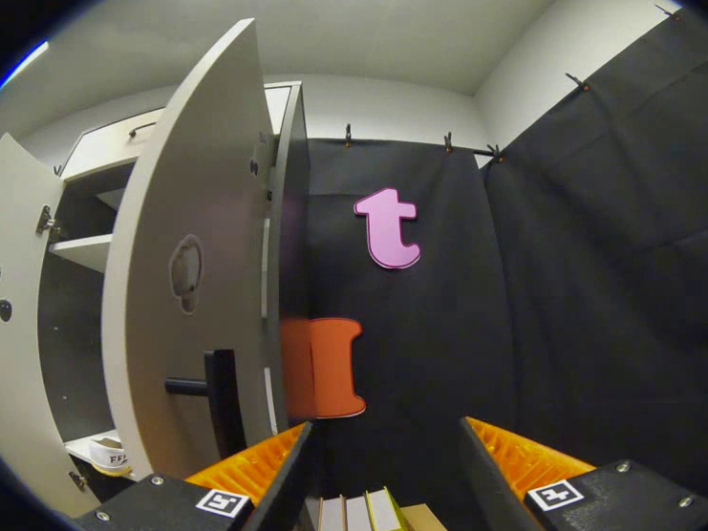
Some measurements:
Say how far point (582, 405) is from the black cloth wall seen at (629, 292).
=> I'd say 33.1 cm.
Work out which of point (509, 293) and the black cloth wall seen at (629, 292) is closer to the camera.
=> That's the black cloth wall seen at (629, 292).
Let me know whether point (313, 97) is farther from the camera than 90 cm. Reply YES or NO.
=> YES
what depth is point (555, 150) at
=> I'd say 70.2 cm.
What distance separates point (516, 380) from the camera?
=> Point (516, 380) sits about 73.7 cm away.
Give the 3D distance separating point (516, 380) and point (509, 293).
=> Close to 30.3 cm.
